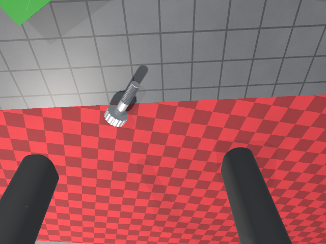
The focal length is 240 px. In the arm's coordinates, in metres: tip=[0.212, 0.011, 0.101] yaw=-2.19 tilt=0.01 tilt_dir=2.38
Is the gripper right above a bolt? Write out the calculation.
Bolt: at (118, 112)
Spot straight below the gripper: (145, 65)
Offset right in the picture ≈ -0.024 m
Offset up in the picture ≈ -0.034 m
Picture right, in the arm's axes = (cos(yaw), sin(yaw)) = (cos(-2.19), sin(-2.19)) = (-0.580, -0.814)
Picture up, in the arm's axes = (-sin(yaw), cos(yaw)) = (0.814, -0.580)
Move = offset right · picture right + offset up · picture up = -0.024 · (-0.580, -0.814) + (-0.034) · (0.814, -0.580) = (-0.014, 0.039) m
Goal = tip + move = (0.212, 0.011) + (-0.014, 0.039) = (0.198, 0.050) m
Length of the move = √((-0.014)² + 0.039²) = 0.041 m
Lined up (within 0.02 m)? 0.041 ≥ 0.02, so no
